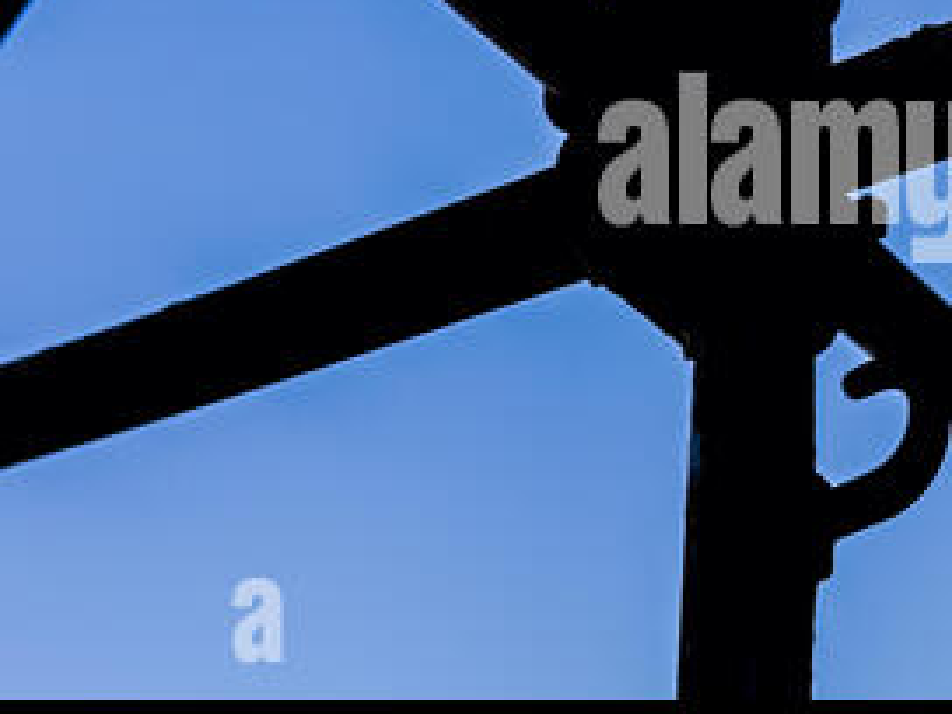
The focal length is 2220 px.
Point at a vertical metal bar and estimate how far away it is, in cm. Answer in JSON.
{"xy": [750, 519], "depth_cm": 124.7}
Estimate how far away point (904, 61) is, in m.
1.256
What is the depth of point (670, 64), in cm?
126.4
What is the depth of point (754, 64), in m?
1.276
